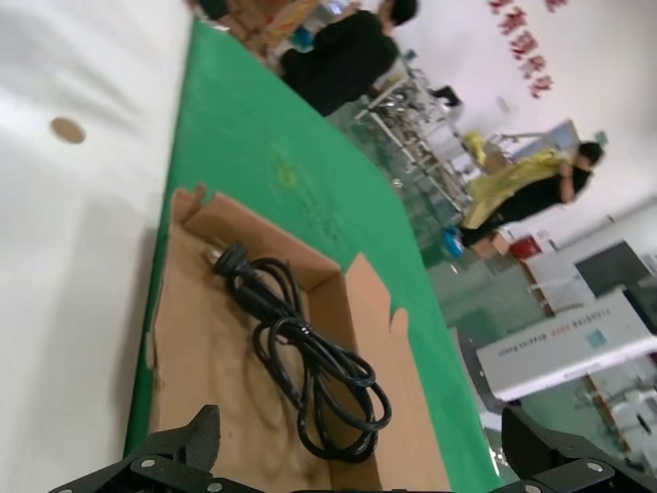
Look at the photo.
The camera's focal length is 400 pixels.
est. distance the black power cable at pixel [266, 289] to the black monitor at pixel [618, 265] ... 669.4 centimetres.
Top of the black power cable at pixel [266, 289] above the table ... 8.0 centimetres.
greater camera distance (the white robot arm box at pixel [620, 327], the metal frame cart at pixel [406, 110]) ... The metal frame cart.
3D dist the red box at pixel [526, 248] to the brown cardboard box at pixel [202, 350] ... 683.9 centimetres.
